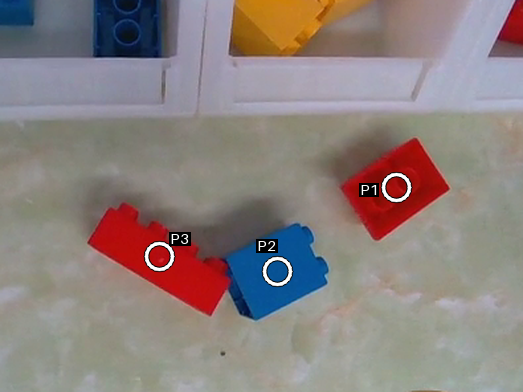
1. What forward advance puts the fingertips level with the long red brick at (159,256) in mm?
roughly 125 millimeters
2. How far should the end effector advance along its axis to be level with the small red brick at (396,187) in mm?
roughly 167 millimeters
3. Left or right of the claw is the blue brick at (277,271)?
right
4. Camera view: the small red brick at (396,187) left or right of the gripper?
right
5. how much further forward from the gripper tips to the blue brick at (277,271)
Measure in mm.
roughly 127 millimeters
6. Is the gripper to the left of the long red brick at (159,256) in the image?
no
